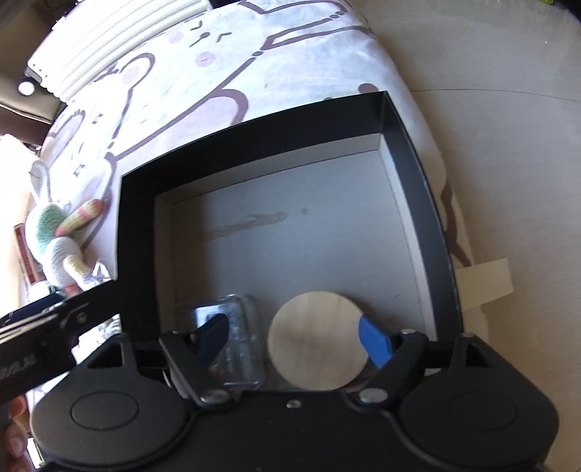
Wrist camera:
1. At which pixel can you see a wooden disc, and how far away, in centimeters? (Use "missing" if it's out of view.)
x=314, y=341, 16.5 cm
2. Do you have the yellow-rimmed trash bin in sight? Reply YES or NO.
NO
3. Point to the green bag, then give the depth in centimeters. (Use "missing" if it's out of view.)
missing
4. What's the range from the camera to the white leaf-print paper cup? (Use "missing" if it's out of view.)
missing
